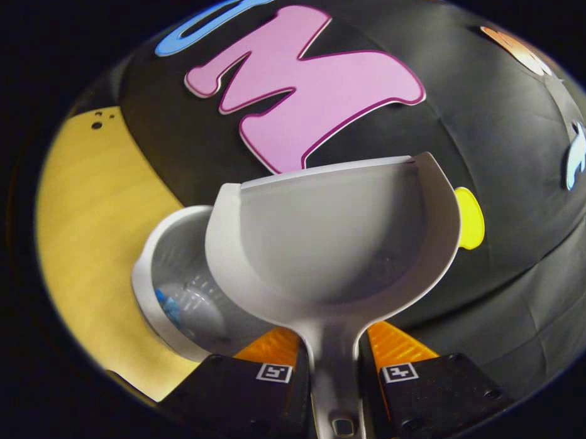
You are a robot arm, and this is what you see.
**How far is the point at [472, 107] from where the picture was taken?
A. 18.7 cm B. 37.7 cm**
A

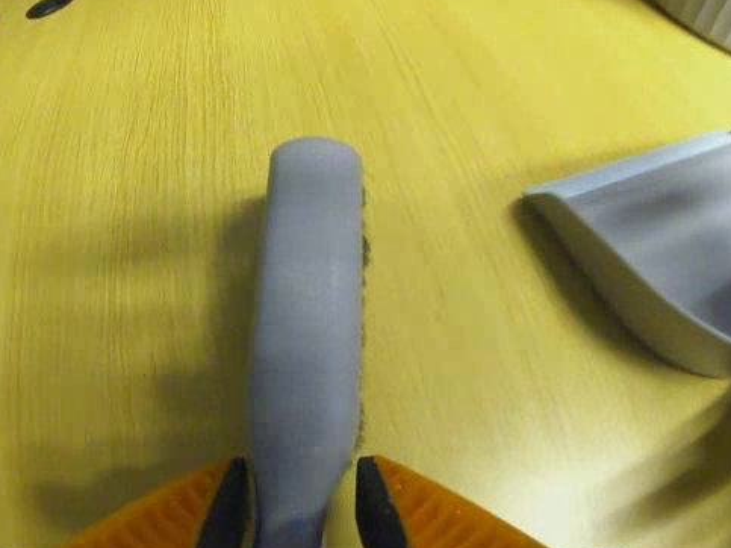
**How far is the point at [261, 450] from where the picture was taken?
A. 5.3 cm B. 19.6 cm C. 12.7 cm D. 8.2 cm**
C

